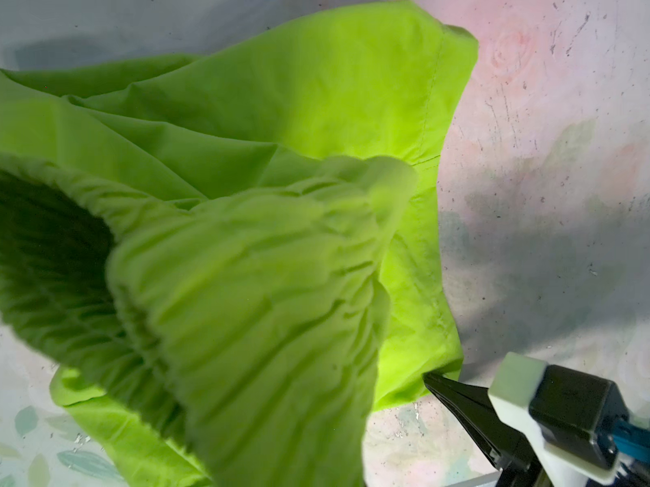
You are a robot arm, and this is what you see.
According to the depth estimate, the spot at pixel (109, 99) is 6.2 inches from the camera.
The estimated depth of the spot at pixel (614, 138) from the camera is 10.1 inches.
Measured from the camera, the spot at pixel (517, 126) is 9.2 inches away.
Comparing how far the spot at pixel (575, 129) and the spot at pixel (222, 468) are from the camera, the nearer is the spot at pixel (222, 468).
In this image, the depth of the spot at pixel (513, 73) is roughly 8.8 inches.
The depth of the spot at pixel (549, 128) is 9.5 inches.
